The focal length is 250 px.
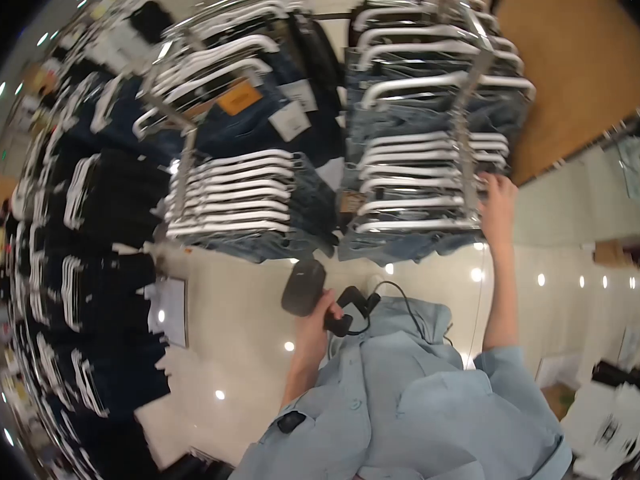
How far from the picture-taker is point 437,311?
1.612ft

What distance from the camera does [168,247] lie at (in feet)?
6.40

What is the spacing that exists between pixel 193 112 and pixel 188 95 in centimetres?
6.1

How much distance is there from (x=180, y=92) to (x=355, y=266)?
141.1cm

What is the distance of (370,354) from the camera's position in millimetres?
345

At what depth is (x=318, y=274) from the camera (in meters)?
0.40

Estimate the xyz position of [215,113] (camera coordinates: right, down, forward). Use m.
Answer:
(-0.248, -0.296, 0.487)

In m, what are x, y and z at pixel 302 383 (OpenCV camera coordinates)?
(-0.034, 0.252, 0.385)

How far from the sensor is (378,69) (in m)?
0.36

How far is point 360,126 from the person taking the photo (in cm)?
43.3

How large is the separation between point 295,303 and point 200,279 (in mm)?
1666

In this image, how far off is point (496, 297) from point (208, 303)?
1.93m

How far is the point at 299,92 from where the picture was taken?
1.812 feet

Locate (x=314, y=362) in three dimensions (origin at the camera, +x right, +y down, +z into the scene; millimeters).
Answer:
(-12, 209, 388)

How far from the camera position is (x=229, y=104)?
474mm

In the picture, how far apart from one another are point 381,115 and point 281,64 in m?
0.26

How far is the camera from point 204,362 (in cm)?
174.9

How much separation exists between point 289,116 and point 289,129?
0.04 m
